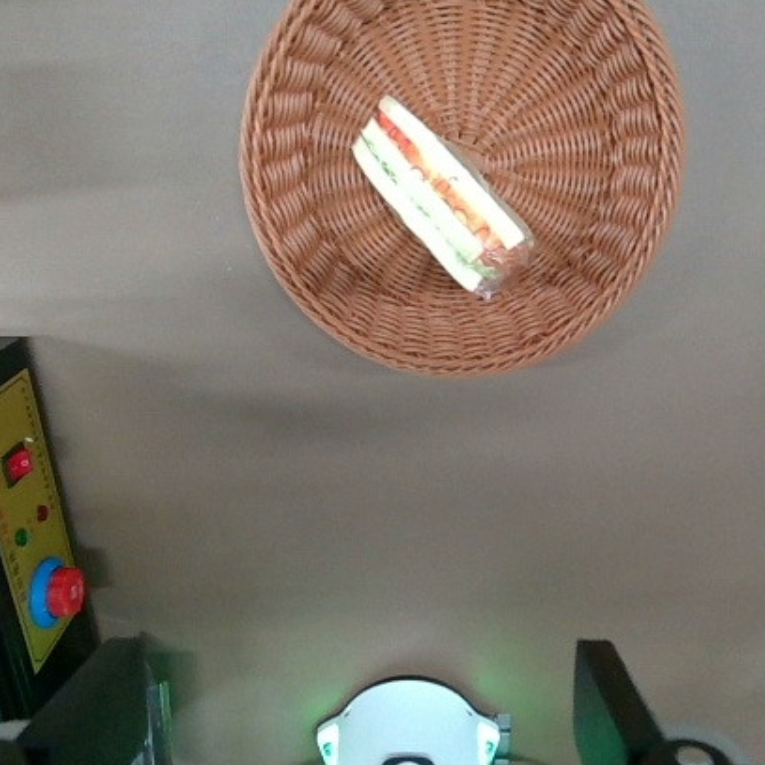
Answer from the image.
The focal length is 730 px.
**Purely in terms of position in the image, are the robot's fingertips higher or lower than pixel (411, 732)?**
Higher.

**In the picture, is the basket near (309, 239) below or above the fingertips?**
Above.

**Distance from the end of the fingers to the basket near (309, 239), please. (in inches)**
16.3in.

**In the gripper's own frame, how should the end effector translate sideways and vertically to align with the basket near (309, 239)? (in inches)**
Left: 2.6in, up: 4.7in.

